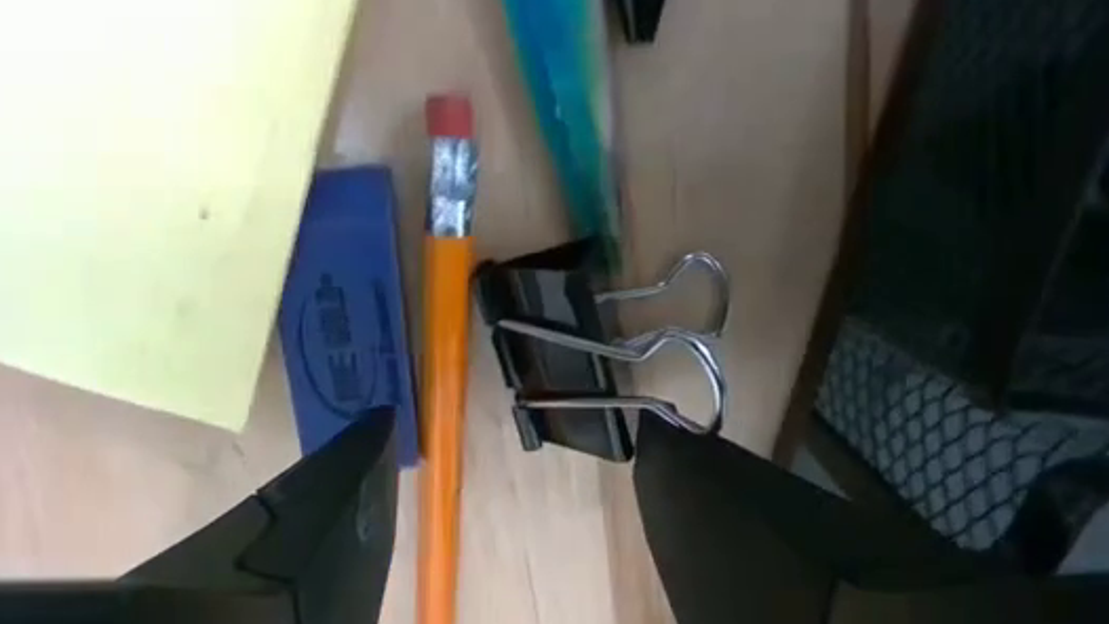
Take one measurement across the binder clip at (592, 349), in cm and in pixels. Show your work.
True span ≈ 3.8 cm
Opposite edges: (496, 349), (711, 349)
Span in the image = 711 - 496 = 215 px
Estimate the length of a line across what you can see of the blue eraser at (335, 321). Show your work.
True span ≈ 2.0 cm
Opposite edges: (280, 327), (404, 315)
Span in the image = sqrt((404 - 280)^2 + (327 - 315)^2) = 125 px
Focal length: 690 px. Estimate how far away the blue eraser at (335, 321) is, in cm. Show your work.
Depth = focal length * true span / span in the image = 690 * 2.0 / 125 = 11.0 cm
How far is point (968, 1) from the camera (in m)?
0.100
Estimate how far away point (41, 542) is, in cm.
14.0
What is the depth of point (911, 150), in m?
0.109
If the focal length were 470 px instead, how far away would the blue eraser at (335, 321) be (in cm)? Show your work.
Depth = focal length * true span / span in the image = 470 * 2.0 / 125 = 7.5 cm
